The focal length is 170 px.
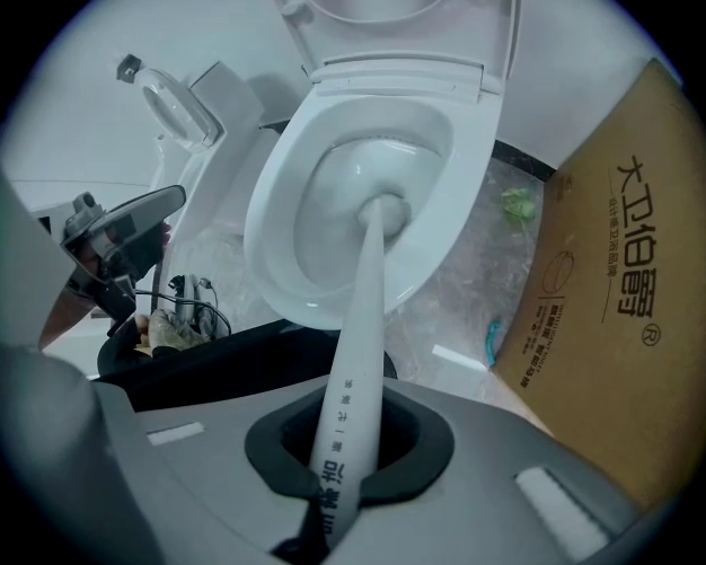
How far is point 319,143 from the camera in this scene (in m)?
0.293

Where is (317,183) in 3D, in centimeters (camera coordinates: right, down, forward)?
(-7.8, -21.8, 34.3)

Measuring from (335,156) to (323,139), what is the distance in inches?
2.17

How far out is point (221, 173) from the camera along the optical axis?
20.86 inches

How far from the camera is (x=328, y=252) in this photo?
1.267ft

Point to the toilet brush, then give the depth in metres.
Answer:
(361,324), 0.100 metres

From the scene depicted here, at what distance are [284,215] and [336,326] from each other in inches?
8.86

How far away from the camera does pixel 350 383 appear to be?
0.077 meters

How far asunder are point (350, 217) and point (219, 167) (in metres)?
0.604

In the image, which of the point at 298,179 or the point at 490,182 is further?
the point at 490,182

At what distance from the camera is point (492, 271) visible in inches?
19.42

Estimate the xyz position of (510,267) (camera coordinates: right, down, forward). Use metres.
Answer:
(0.552, -0.056, 0.471)

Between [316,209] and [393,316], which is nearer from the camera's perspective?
[316,209]

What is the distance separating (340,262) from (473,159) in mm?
309

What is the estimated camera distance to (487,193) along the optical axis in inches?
19.80

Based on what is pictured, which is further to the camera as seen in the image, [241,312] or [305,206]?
[241,312]

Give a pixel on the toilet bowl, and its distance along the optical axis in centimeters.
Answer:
(278, 222), 28.2 centimeters

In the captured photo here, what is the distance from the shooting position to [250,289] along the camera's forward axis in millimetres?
846

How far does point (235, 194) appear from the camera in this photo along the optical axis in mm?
658
